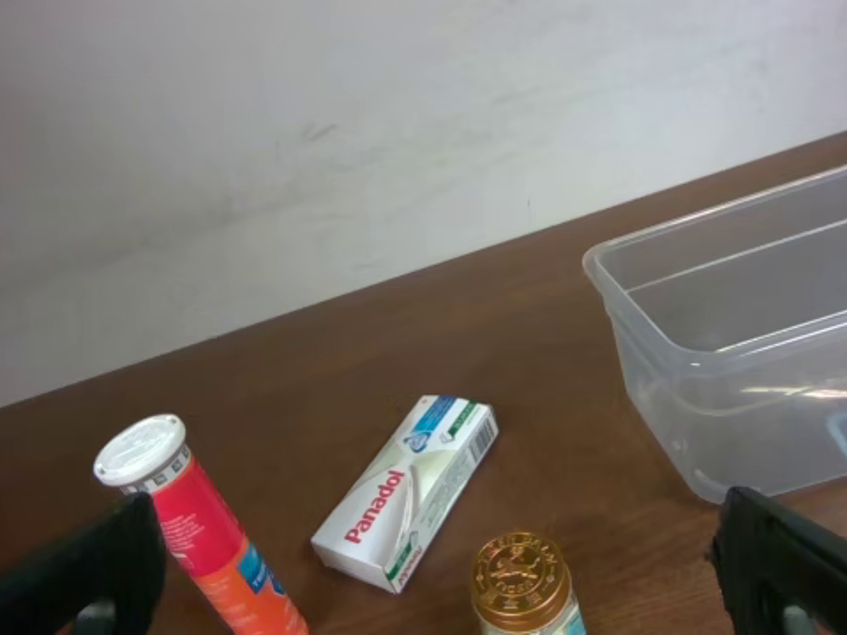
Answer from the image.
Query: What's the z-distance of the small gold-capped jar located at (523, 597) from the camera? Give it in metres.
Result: 0.207 m
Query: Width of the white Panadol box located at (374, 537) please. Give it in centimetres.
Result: 5.1 cm
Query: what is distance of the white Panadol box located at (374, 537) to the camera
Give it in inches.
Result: 11.3 in
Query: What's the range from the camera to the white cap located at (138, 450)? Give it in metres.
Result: 0.202 m
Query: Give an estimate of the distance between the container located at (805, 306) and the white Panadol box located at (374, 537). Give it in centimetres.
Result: 29.5 cm
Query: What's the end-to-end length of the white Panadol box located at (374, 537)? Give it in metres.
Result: 0.117 m
